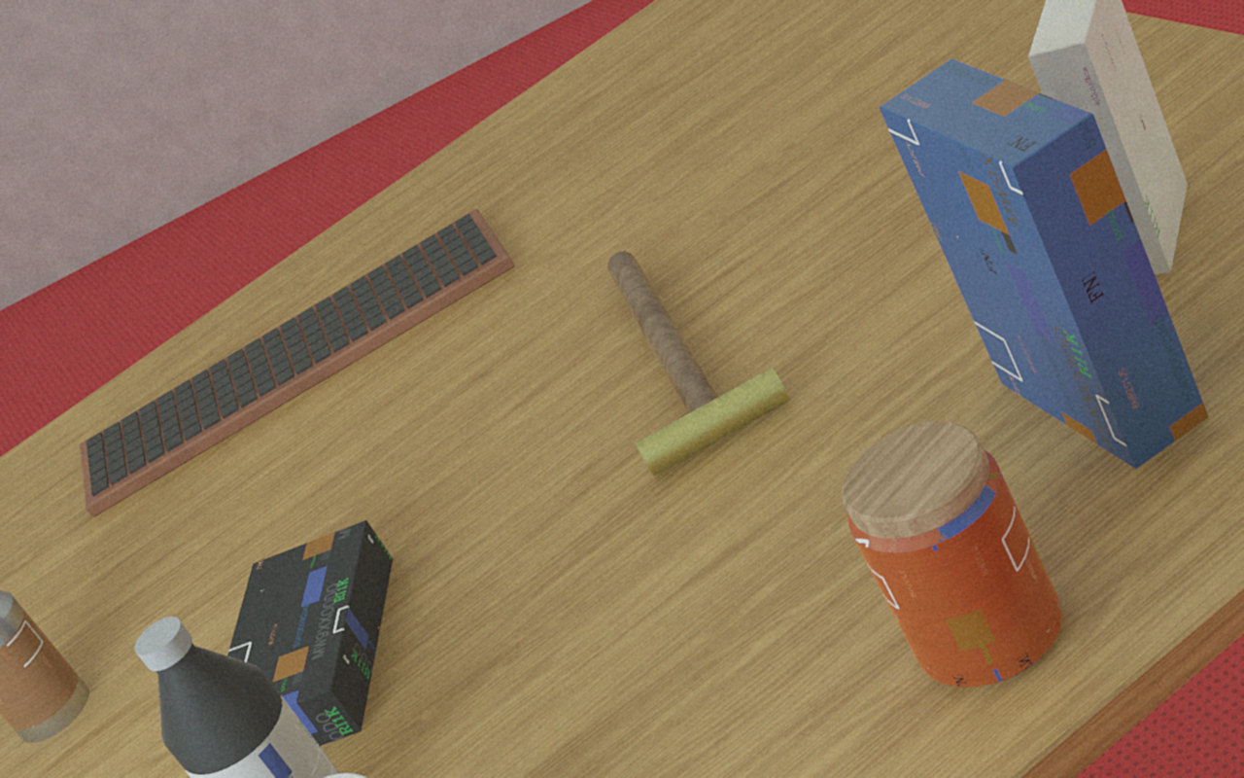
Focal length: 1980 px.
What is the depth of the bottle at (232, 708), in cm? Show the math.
True span: about 6.7 cm
Edge pixels: (173, 754), (269, 681)
Span in the image = sqrt((269 - 173)^2 + (754 - 681)^2) = 121 px
Depth = focal length * true span / span in the image = 1980 * 6.7 / 121 = 109.6 cm
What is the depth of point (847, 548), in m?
1.237
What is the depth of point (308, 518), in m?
1.574
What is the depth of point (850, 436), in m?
1.330
